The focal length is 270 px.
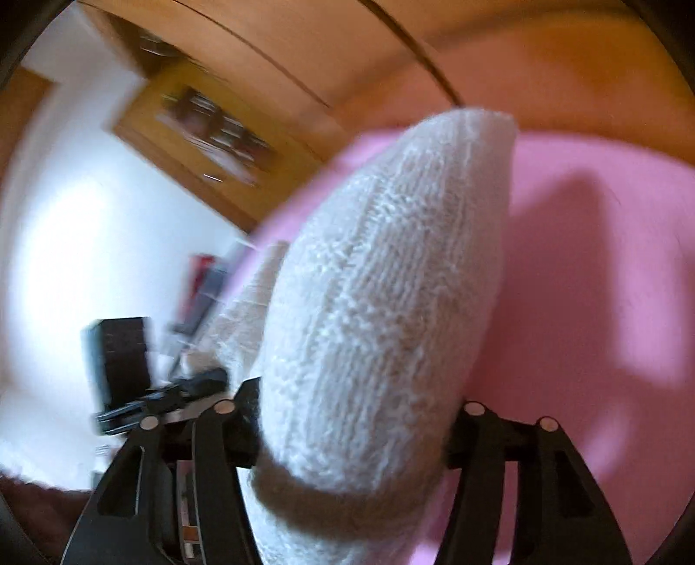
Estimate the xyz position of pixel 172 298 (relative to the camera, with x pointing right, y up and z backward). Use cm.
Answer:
(-143.6, -5.9, -186.6)

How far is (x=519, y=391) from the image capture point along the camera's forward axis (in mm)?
123

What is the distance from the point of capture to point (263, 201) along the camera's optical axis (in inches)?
80.26

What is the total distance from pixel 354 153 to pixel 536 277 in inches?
18.46

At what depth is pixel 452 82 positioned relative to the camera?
274mm

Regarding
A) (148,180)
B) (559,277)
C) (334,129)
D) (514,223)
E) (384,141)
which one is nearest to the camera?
(559,277)

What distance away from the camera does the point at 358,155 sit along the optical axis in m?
0.485

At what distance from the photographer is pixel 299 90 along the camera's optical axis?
512 mm

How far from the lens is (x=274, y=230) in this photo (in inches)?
21.02

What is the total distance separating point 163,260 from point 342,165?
6.128 ft

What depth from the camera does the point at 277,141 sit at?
1.841 meters

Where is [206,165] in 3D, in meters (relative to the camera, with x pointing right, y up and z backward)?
(-1.050, 0.940, -1.652)

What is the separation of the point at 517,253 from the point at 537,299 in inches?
1.70

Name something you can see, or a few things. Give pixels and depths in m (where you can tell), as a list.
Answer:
- white wall [65,261]
- wooden-framed shelf [209,131]: 1.524 m
- garment [391,304]
- pink blanket [587,283]

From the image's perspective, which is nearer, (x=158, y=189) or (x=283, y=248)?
(x=283, y=248)

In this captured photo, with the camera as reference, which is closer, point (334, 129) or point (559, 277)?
point (559, 277)

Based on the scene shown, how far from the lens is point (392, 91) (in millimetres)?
370

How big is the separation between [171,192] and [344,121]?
5.481ft
